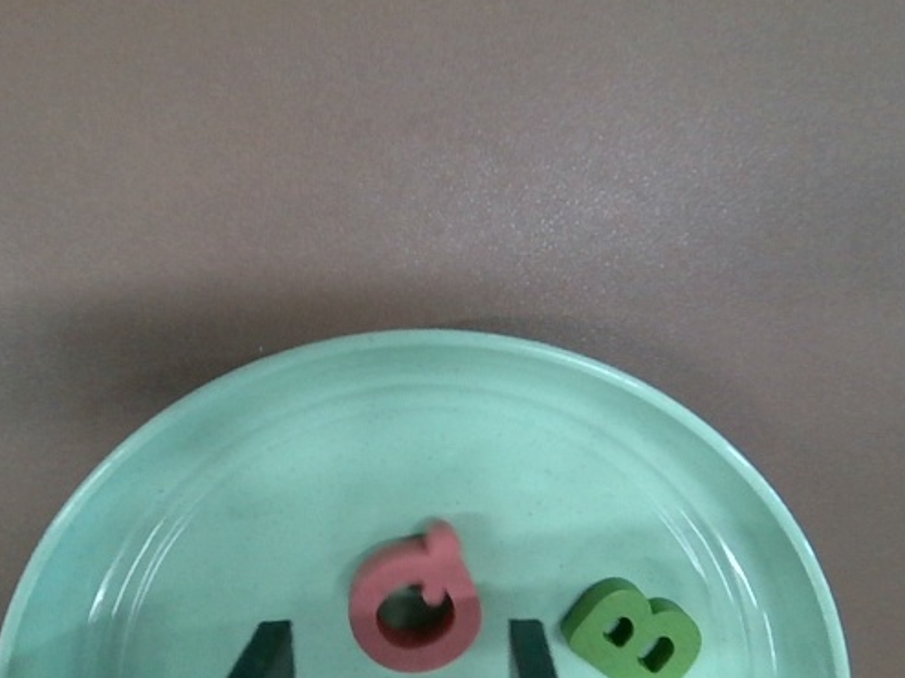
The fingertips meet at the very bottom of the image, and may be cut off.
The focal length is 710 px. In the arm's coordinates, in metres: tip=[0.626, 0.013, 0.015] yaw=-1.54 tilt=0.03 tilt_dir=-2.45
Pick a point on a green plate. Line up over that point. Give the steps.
Green plate: at (235, 513)
Spot straight below the gripper: (400, 640)
Error right in the picture ≈ -0.039 m
Error up in the picture ≈ 0.030 m
Picture right, in the arm's axes = (cos(yaw), sin(yaw)) = (cos(-1.54), sin(-1.54)) = (0.031, -1.000)
Picture up, in the arm's axes = (-sin(yaw), cos(yaw)) = (1.000, 0.031)
Move = error right × picture right + error up × picture up = -0.039 × (0.031, -1.000) + 0.030 × (1.000, 0.031) = (0.029, 0.040) m
Goal = tip + move = (0.626, 0.013) + (0.029, 0.040) = (0.655, 0.053) m
Length of the move = √(0.029² + 0.040²) = 0.049 m
Lined up to begin with (within 0.02 m)? 0.049 ≥ 0.02, so no
